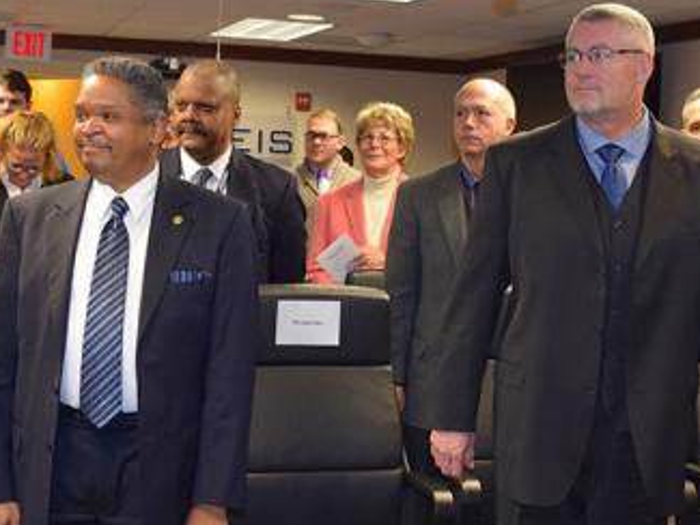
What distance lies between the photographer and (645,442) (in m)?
2.66

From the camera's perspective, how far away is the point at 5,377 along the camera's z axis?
2.58 metres

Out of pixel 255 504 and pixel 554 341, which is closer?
pixel 554 341

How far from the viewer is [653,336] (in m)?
2.68

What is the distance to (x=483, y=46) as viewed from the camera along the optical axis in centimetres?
1162

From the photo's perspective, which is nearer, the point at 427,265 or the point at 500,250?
the point at 500,250

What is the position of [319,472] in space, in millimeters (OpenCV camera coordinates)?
(-78, 546, 3475)

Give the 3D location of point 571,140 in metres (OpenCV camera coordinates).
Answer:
(0.45, -0.25, 2.79)

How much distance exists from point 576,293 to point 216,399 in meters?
0.74

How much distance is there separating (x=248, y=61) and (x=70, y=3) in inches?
118

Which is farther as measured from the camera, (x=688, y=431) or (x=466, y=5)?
(x=466, y=5)

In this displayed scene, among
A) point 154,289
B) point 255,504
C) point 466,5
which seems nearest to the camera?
point 154,289

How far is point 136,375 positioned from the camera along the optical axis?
2470 millimetres

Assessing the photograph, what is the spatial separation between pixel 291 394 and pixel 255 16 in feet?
22.7

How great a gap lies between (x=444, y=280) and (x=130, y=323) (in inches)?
55.3

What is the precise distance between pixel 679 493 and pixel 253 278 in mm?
969

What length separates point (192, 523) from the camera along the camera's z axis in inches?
100

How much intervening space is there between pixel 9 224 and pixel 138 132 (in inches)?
13.5

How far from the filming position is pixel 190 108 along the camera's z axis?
155 inches

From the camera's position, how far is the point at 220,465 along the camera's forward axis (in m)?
2.53

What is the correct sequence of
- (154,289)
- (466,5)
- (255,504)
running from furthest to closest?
1. (466,5)
2. (255,504)
3. (154,289)

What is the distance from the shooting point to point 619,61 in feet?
8.81

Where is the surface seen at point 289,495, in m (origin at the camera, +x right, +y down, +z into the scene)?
(-0.16, 0.60, 3.44)
